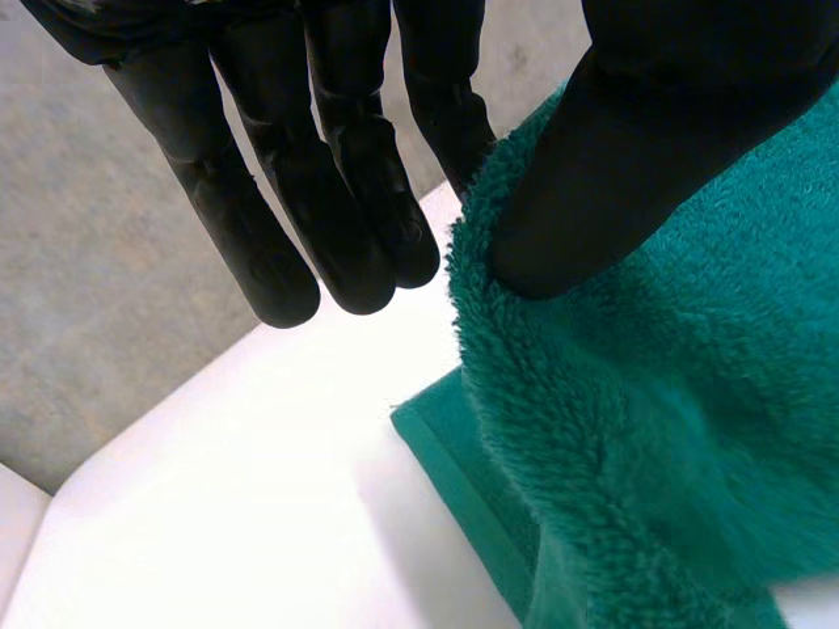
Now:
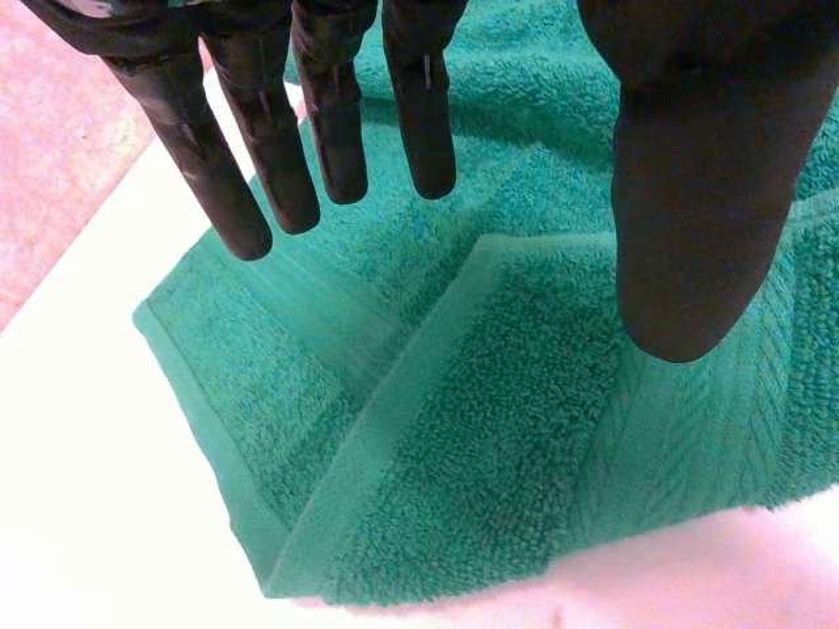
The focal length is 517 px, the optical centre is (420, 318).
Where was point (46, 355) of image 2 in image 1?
[213, 422]
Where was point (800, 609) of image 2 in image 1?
out of view
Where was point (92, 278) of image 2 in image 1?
[268, 363]
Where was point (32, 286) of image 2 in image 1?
[222, 349]
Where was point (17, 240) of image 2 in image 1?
[225, 310]
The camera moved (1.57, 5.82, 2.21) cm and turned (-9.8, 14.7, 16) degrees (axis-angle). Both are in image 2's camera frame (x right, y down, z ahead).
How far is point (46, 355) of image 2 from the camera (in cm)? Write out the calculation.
Match in image 1: (213, 422)
Lens distortion: small
Corrected for the turn = (213, 422) rotated by (9.8, -14.7, -16) degrees = (80, 419)
Shift in y = 419 - 355 = 64 px
Pixels from centre = 419 - 318 = 101 px
Depth = (focal length · move down - pixels from centre · move ahead) / shift = (517 · 5.82 - 101 · 2.21) / 64 = (3008.94 - 223.21) / 64 = 2785.73 / 64 = 43.5 cm
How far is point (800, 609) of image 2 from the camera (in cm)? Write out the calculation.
Match in image 1: out of view, so can't triangulate
Depth ≈ 10.4 cm
